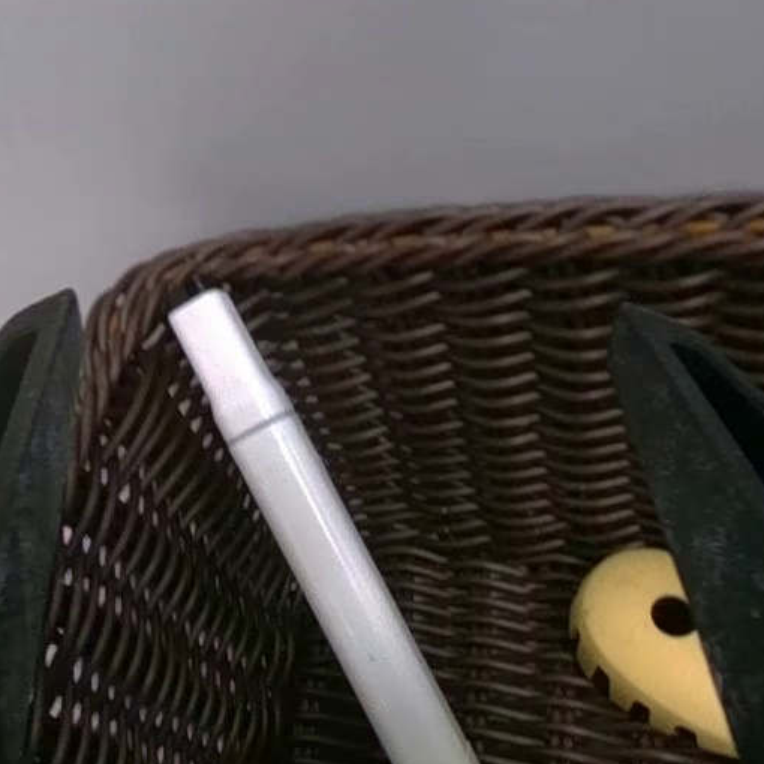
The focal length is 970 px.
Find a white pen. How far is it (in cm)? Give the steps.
Position in the image: (331, 562)
Endpoints: (312, 609), (381, 573)
Apparent size = sqrt((381 - 312)^2 + (609 - 573)^2) = 78 px
Physical size ≈ 1.7 cm
Distance from the camera = focal length * physical size / apparent size = 970 * 1.7 / 78 = 21.1 cm
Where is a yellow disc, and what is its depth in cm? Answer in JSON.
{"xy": [638, 644], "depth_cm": 21.7}
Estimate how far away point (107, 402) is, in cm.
21.0
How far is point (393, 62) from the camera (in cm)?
19.2
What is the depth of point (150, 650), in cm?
21.4
